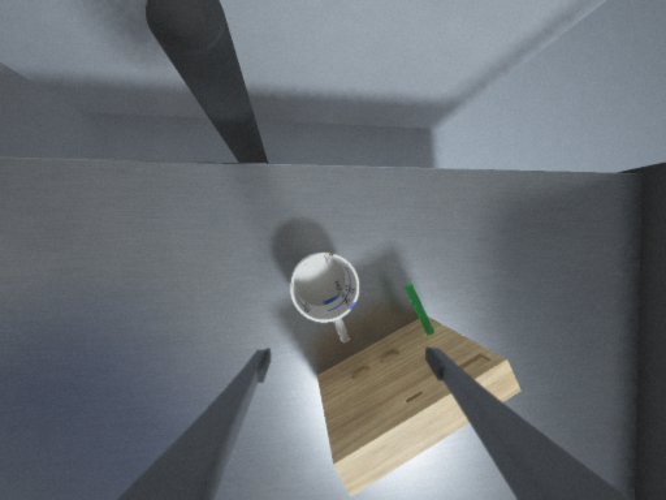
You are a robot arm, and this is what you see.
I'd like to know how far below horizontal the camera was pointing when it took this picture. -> 82 degrees
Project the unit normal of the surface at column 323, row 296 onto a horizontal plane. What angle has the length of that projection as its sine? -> 1 degree
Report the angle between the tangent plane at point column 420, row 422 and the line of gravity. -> 90 degrees
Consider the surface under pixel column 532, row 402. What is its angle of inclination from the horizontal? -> 0 degrees
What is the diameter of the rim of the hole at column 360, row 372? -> 2.6 centimeters
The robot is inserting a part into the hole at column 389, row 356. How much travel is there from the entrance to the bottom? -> 0.7 centimeters
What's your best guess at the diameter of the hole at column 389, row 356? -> 2.8 centimeters
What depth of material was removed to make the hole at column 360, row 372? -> 0.6 centimeters
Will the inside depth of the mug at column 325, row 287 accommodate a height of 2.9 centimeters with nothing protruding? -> yes
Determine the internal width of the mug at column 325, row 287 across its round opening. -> 7.4 centimeters
